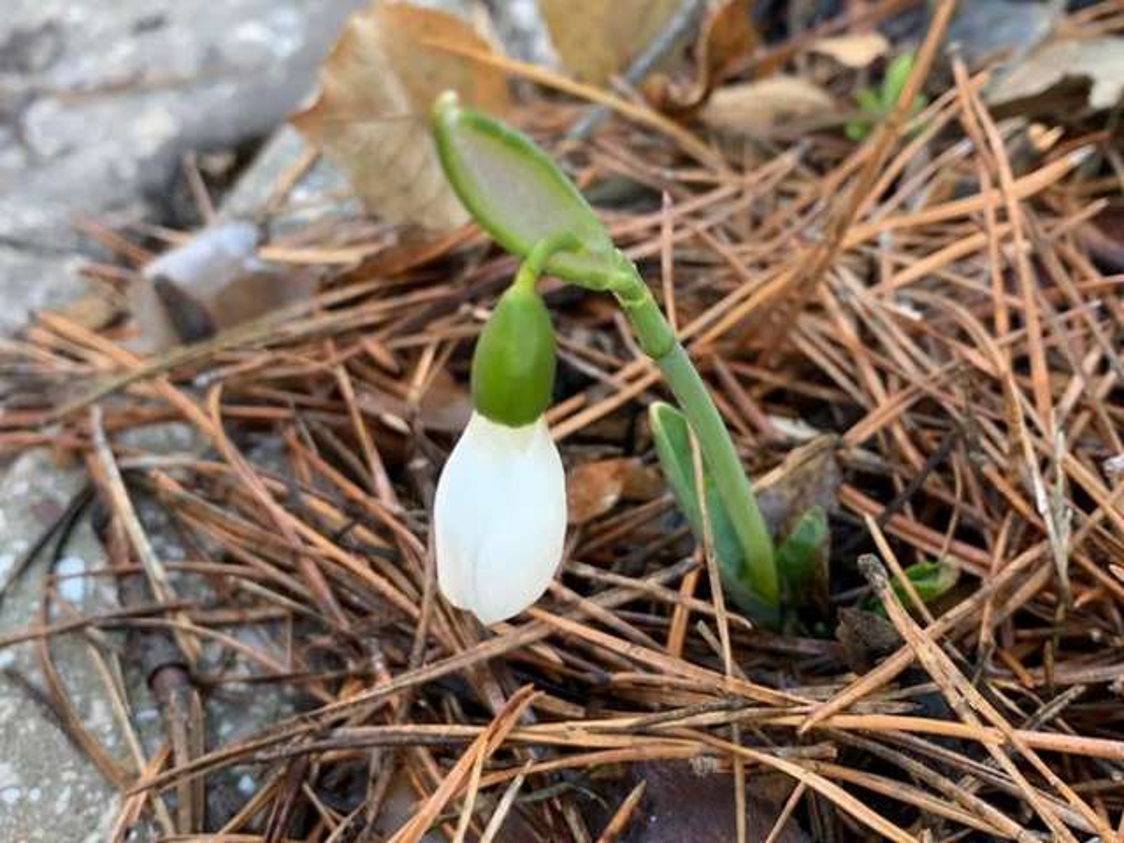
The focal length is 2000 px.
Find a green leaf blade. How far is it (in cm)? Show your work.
Position in the image: (520, 192)
Endpoints: (434, 111), (610, 278)
Size in pixels = sqrt((610 - 434)^2 + (278 - 111)^2) = 243 px
True size: about 2.0 cm
Distance from the camera = focal length * true size / size in pixels = 2000 * 2.0 / 243 = 16.5 cm
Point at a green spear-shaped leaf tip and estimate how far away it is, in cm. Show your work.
Position in the image: (715, 510)
Endpoints: (652, 403), (768, 624)
Size in pixels = sqrt((768 - 652)^2 + (624 - 403)^2) = 250 px
True size: about 2.5 cm
Distance from the camera = focal length * true size / size in pixels = 2000 * 2.5 / 250 = 20.0 cm
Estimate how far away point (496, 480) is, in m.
0.168
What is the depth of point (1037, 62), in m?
0.252
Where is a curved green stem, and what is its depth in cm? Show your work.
Position in the image: (703, 429)
Endpoints: (622, 257), (777, 608)
Size in pixels = sqrt((777 - 622)^2 + (608 - 257)^2) = 384 px
True size: about 3.5 cm
Distance from the camera = focal length * true size / size in pixels = 2000 * 3.5 / 384 = 18.2 cm
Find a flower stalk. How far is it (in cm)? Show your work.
Position in the image: (598, 264)
Endpoints: (450, 95), (782, 596)
Size in pixels = sqrt((782 - 450)^2 + (596 - 95)^2) = 601 px
True size: about 5.1 cm
Distance from the camera = focal length * true size / size in pixels = 2000 * 5.1 / 601 = 17.0 cm
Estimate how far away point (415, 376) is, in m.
0.227
